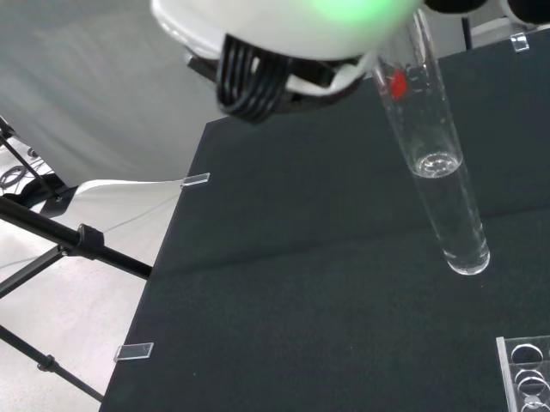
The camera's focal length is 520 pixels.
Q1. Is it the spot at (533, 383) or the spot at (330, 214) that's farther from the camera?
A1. the spot at (330, 214)

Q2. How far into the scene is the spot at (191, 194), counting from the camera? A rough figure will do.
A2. ~76 cm

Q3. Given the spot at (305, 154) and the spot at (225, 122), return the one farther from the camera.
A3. the spot at (225, 122)

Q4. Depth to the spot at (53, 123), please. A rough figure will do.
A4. ~152 cm

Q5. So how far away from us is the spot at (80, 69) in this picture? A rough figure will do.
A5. ~136 cm

